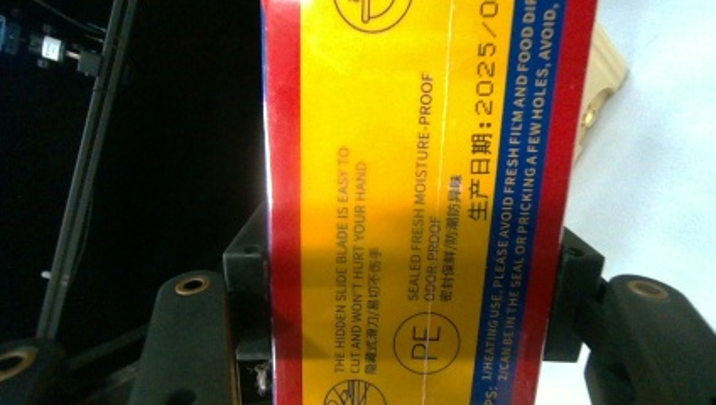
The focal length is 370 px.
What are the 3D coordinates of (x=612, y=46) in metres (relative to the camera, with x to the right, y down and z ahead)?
(0.192, -0.117, 0.274)

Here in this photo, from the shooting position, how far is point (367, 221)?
0.069 m

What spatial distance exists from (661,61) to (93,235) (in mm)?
1059

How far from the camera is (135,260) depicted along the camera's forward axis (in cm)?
93.8

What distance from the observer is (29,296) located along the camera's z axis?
2.806 ft

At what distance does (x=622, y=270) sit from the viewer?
0.267 metres

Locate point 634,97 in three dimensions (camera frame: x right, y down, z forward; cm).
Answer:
(21.5, -8.2, 28.3)

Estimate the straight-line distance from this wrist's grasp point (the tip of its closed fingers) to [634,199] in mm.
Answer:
251

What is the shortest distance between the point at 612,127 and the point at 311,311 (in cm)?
31.5

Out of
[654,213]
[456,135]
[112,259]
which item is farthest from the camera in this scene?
[112,259]

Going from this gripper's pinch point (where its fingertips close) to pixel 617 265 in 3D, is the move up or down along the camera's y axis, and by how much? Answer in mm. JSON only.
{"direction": "down", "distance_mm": 41}

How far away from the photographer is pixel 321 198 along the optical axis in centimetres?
6.8

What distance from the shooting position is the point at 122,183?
33.71 inches

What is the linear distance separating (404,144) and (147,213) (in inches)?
39.18

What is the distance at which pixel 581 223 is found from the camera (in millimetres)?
296

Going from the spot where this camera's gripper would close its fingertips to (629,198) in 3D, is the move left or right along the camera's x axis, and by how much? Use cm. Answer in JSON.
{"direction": "right", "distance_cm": 19.4}

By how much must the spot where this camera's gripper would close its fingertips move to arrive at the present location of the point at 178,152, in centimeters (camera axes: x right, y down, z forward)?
(-44.3, -12.6, 77.3)

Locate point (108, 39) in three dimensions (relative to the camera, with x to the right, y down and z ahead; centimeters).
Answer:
(-51.2, -33.5, 75.0)

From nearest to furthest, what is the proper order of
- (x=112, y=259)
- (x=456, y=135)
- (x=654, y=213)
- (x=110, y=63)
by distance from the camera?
(x=456, y=135) → (x=654, y=213) → (x=110, y=63) → (x=112, y=259)

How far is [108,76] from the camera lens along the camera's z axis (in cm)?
77.0

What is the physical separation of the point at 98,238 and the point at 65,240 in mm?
64

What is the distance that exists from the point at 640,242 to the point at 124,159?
94.9cm

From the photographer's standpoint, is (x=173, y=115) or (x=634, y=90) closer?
(x=634, y=90)

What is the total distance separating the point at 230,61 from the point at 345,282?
90.9 centimetres

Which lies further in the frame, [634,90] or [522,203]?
[634,90]

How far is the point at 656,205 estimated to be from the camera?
258mm
